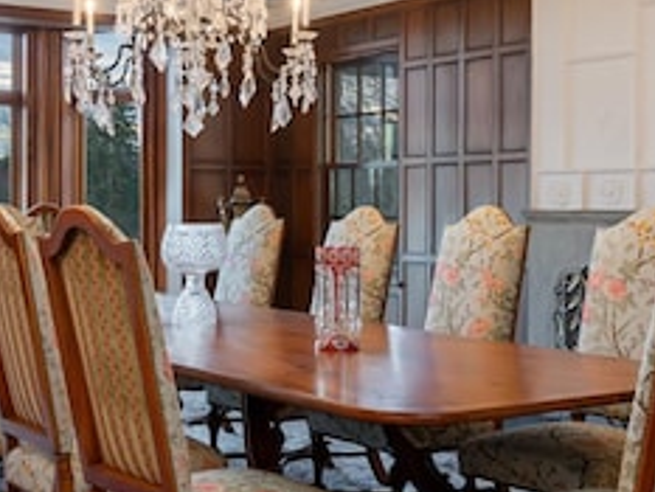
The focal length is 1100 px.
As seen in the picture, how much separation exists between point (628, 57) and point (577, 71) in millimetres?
347

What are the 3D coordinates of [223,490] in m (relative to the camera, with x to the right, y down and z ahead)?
(-0.24, 0.56, 2.51)

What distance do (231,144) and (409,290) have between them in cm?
213

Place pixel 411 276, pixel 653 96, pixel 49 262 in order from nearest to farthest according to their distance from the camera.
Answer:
pixel 49 262 < pixel 653 96 < pixel 411 276

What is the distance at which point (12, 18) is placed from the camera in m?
7.70

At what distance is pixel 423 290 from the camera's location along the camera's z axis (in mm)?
7273

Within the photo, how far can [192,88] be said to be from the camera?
4.28 m

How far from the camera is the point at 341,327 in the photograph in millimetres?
3335

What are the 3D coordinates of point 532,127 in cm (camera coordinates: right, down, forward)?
(120, -69, 643)

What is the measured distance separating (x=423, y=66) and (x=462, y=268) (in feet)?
11.3

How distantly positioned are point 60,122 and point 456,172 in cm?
320

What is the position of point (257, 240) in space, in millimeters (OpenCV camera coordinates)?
(-326, -27, 5062)

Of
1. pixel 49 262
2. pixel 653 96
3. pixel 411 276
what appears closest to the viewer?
pixel 49 262

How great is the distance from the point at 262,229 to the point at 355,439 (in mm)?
1589

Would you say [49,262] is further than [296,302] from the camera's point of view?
No

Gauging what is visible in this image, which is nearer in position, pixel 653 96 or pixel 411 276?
pixel 653 96

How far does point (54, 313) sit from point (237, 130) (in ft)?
20.4

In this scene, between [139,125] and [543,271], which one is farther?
[139,125]

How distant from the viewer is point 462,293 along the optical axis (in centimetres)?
407

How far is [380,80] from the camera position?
25.8 feet

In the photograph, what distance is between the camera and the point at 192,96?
14.0 ft

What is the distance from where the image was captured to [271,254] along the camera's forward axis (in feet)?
16.4

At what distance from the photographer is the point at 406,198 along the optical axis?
7.48 meters
